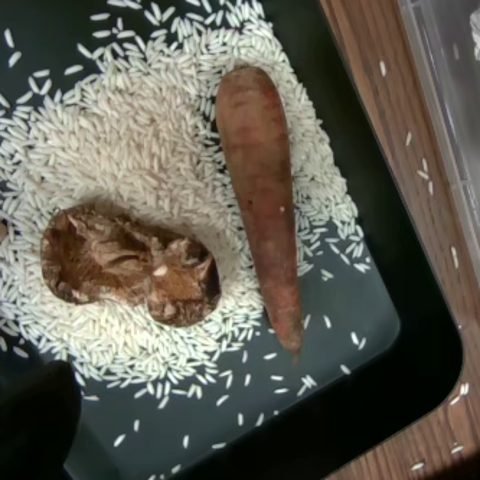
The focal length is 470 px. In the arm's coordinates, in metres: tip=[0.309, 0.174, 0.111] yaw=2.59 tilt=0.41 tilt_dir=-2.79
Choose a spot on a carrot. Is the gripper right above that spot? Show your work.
Carrot: pixel (261, 198)
Spot straight below the gripper: (233, 263)
Gap right in the image ≈ 0.009 m
Gap up in the image ≈ 0.030 m
Image right, in the arm's axes = (cos(yaw), sin(yaw)) = (cos(2.59), sin(2.59)) = (-0.852, 0.524)
Image up, in the arm's axes = (-sin(yaw), cos(yaw)) = (-0.524, -0.852)
Move = gap right * image right + gap up * image up = 0.009 * (-0.852, 0.524) + 0.030 * (-0.524, -0.852) = (-0.023, -0.021) m
New position = tip + move = (0.309, 0.174) + (-0.023, -0.021) = (0.286, 0.153) m
Distance to move = sqrt((-0.023)^2 + (-0.021)^2) = 0.031 m
Lined up (within 0.02 m)? 0.031 >= 0.02, so no
